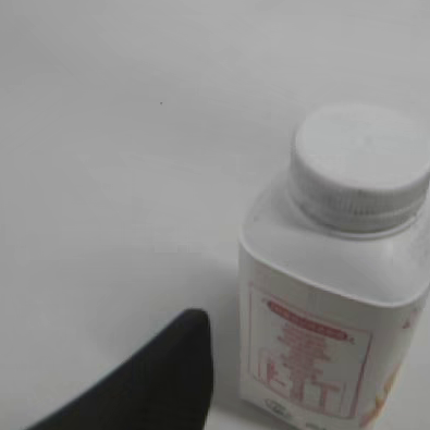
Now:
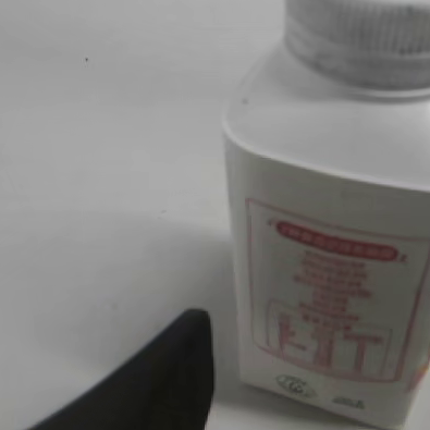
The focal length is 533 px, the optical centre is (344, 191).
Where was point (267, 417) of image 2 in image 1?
[256, 428]
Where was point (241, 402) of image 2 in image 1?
[239, 413]
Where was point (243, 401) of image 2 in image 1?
[240, 412]
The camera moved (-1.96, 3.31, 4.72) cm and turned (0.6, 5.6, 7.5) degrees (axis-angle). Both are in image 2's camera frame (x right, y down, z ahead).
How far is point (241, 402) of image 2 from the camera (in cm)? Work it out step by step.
Same point in image 1: (239, 413)
Lens distortion: small
Corrected for the turn = (239, 413) rotated by (-0.6, -5.6, -7.5) degrees = (215, 440)
Parallax in y = 440 − 402 = 38 px
Pixels from centre = 440 − 191 = 249 px
Depth = (focal length × move down − pixels from centre × move ahead) / parallax = (533 × 3.31 − 249 × 4.72) / 38 = (1764.23 − 1175.28) / 38 = 588.95 / 38 = 15.5 cm
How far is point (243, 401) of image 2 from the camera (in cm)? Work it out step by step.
Same point in image 1: (240, 412)
Lens distortion: small
Corrected for the turn = (240, 412) rotated by (-0.6, -5.6, -7.5) degrees = (216, 439)
Parallax in y = 439 − 401 = 38 px
Pixels from centre = 439 − 191 = 248 px
Depth = (focal length × move down − pixels from centre × move ahead) / parallax = (533 × 3.31 − 248 × 4.72) / 38 = (1764.23 − 1170.56) / 38 = 593.67 / 38 = 15.6 cm
